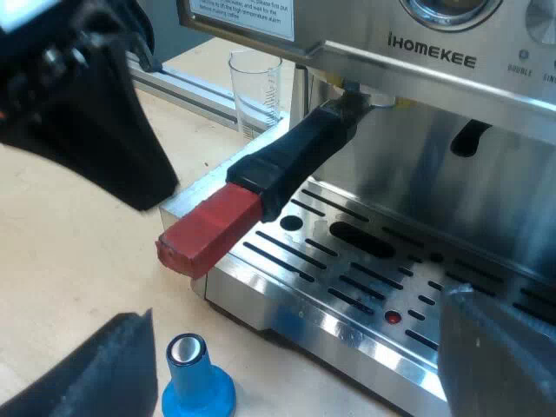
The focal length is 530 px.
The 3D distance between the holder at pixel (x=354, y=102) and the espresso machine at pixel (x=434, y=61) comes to 8.0 cm.
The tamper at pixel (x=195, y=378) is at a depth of 32.9 cm.
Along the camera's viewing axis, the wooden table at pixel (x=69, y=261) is 47.9 cm out.
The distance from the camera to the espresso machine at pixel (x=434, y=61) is 22.3 cm.
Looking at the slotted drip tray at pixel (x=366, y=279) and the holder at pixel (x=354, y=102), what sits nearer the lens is the holder.
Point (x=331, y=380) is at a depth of 38.5 cm.
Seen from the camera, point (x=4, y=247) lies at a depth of 49.5 cm.
